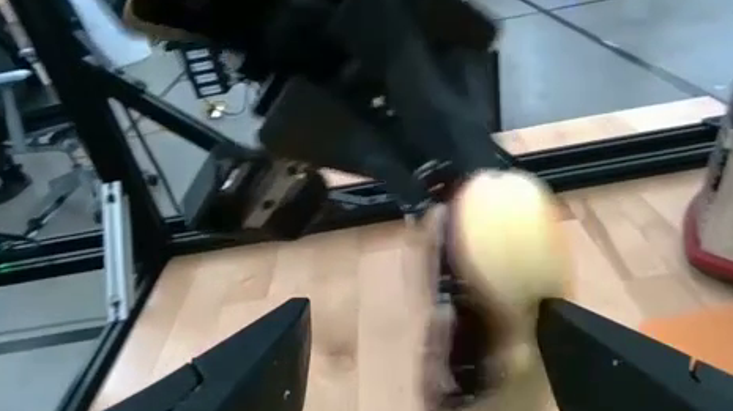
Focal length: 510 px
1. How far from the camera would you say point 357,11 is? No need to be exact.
It's about 16 cm away.
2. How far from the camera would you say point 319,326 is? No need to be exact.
It's about 46 cm away.
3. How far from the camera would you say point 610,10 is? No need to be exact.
It's about 438 cm away.
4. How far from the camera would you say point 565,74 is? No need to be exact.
It's about 331 cm away.
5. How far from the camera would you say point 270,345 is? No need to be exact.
It's about 8 cm away.
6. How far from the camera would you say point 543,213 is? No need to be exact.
It's about 12 cm away.
